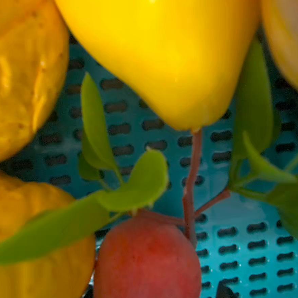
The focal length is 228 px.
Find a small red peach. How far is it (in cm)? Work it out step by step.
Location: (146, 256)
Edge pixels: (95, 264), (201, 277)
Apparent size = √((201 − 95)² + (277 − 264)²) = 107 px
True size ≈ 3.7 cm
Depth = focal length × true size ÷ apparent size = 228 × 3.7 ÷ 107 = 7.9 cm
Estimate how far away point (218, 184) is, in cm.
10.9
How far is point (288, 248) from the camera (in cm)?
11.9
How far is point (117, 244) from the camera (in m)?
0.078
